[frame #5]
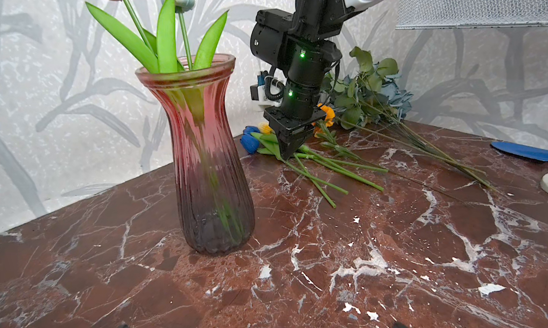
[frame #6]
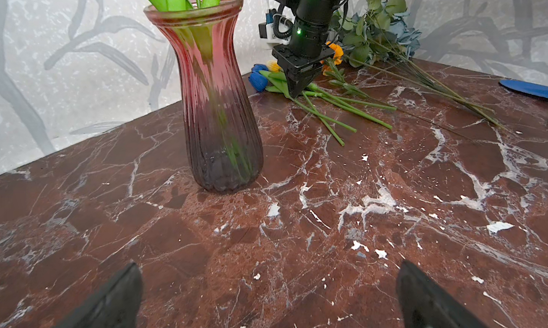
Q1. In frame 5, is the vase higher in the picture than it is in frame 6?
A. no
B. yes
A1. A

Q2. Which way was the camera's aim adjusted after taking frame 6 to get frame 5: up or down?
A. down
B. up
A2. B

